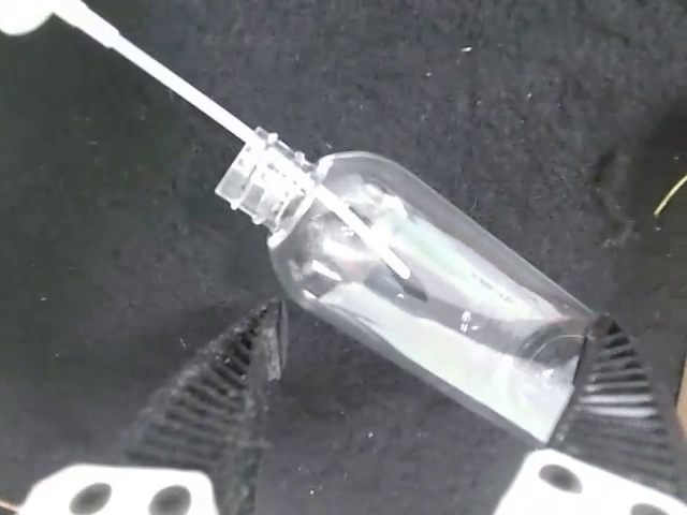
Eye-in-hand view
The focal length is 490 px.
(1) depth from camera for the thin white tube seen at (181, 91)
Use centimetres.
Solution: That's 12.4 cm.
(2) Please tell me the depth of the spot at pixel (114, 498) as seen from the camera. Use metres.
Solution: Maybe 0.072 m.
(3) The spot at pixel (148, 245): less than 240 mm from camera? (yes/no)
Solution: yes
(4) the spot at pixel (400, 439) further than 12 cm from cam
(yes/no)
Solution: yes
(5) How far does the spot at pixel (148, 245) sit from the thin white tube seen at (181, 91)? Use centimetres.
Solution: 4.3 cm
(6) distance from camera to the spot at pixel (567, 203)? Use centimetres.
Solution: Looks like 14.6 cm.
